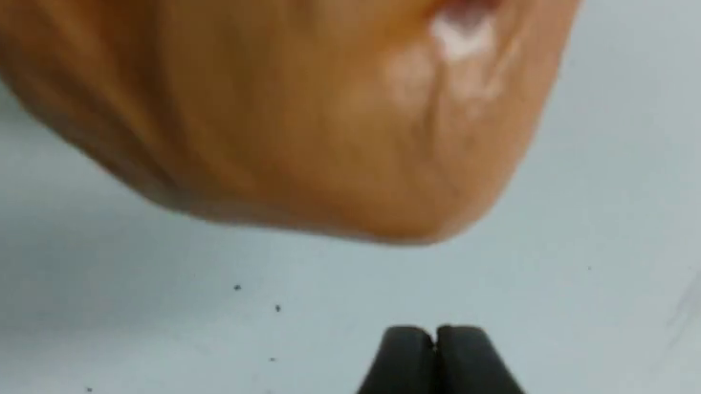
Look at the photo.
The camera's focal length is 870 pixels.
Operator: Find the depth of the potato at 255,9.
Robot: 77 millimetres.
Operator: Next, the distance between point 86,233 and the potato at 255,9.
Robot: 74 millimetres.
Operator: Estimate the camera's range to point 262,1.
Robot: 77 millimetres.
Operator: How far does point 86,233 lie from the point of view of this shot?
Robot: 139 millimetres.
